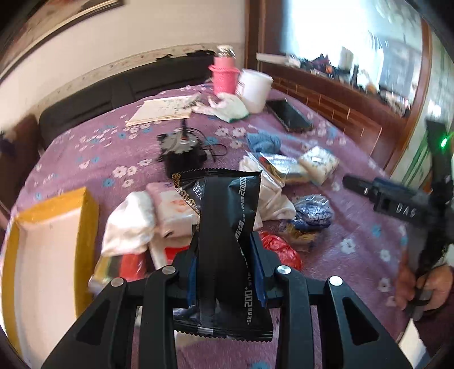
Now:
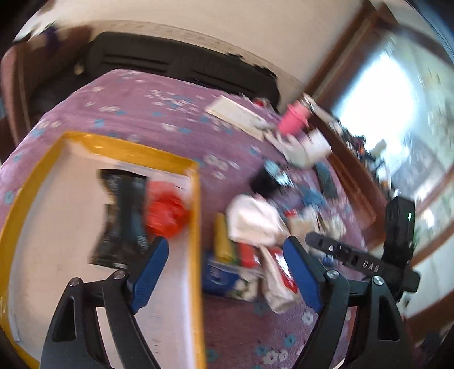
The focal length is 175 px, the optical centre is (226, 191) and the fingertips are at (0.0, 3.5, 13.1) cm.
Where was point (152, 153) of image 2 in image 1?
[63, 200]
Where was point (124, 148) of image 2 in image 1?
[44, 207]
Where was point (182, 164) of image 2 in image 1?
[78, 197]
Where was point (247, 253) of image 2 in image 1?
[130, 263]
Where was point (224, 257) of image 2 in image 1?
[98, 279]
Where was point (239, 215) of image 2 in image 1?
[109, 224]
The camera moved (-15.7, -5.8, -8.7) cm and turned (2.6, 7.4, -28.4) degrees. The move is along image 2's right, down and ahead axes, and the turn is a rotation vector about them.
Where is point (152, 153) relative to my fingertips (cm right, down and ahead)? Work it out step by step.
In image 1: (63, 200)
Lens distortion: too large to triangulate
Depth by eye ≈ 23.0 cm
Right of the camera ≈ -10.5 cm
Down from the camera ≈ -5.3 cm
From the fingertips = (right, down, depth) - fingertips = (-10.5, -5.3, 23.0) - (0.0, 3.5, 13.1) = (-10.5, -8.8, 9.9) cm
Would the fingertips close on that exact spot? no
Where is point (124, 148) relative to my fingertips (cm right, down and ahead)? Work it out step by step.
In image 1: (44, 207)
Lens distortion: too large to triangulate
Depth by eye ≈ 21.7 cm
Right of the camera ≈ -14.8 cm
Down from the camera ≈ -6.2 cm
From the fingertips = (right, down, depth) - fingertips = (-14.8, -6.2, 21.7) - (0.0, 3.5, 13.1) = (-14.8, -9.7, 8.6) cm
Would the fingertips close on that exact spot? no
